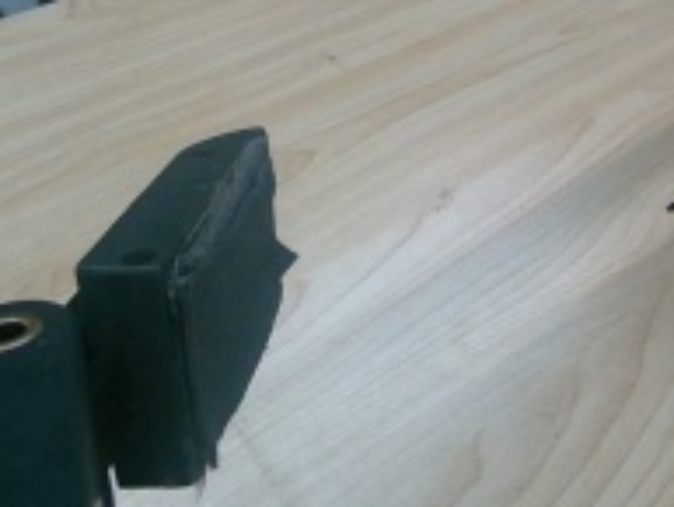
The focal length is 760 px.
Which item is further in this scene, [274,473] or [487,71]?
[487,71]

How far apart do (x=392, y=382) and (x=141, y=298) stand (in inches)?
9.08

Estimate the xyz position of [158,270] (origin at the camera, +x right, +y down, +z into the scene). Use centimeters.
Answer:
(-1.7, 0.2, 7.6)

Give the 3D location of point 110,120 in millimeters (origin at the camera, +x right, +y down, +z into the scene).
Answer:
(-110, -66, 388)

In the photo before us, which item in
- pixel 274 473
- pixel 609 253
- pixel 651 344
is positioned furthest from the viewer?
pixel 609 253

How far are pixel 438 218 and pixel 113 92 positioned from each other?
0.595 feet

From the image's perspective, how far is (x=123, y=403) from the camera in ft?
0.27

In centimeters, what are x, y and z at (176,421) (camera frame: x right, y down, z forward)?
(-1.6, 1.7, 8.1)

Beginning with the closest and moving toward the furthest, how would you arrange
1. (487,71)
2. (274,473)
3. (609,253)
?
(274,473), (609,253), (487,71)

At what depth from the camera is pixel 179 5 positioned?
17.53 inches

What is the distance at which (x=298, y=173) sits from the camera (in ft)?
1.20

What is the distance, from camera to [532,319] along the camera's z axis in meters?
0.31

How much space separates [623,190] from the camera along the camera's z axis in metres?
0.35

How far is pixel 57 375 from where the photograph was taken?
70 millimetres

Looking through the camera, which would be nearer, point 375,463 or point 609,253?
point 375,463

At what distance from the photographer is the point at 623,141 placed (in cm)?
37.4

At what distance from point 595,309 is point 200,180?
0.26 metres

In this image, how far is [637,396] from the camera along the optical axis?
0.954 ft

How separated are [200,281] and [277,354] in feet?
0.76

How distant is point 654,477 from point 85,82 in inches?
12.91

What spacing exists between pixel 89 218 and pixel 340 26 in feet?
0.58

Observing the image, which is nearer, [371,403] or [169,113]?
[371,403]

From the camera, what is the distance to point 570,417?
0.942 ft
